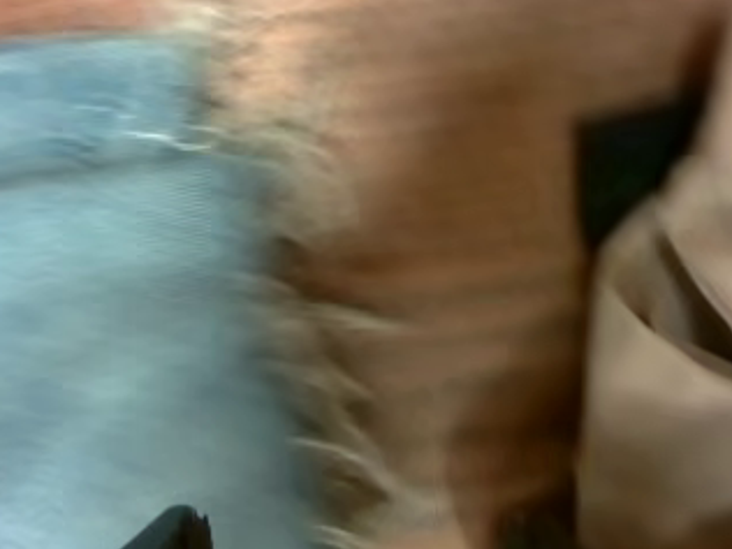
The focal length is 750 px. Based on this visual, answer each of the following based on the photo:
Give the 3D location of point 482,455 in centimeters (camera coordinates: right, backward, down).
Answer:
(2.5, -16.1, 3.8)

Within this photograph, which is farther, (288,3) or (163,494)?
(163,494)

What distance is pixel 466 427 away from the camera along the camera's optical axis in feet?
0.522

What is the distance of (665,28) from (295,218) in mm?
77

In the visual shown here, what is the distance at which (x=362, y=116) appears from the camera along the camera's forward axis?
14.2cm

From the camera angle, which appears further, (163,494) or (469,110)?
(163,494)

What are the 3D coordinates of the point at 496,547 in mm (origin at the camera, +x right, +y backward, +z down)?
(29, -167, 61)

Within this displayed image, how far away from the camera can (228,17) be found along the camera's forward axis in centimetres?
13.8

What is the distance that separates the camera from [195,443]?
0.163 metres

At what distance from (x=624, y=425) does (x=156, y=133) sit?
0.338 ft

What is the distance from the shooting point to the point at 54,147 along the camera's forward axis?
0.147 meters

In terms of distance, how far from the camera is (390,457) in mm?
162

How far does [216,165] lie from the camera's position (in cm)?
14.6

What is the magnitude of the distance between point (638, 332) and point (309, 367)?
66 mm

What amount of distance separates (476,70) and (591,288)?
48 millimetres

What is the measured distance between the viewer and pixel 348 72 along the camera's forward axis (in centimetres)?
14.0

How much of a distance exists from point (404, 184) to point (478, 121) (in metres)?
0.018

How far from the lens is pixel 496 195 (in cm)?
14.5

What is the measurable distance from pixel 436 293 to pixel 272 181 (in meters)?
0.039

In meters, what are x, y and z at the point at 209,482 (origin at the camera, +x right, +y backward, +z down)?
(-0.035, -0.166, 0.046)

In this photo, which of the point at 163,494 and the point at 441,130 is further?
the point at 163,494
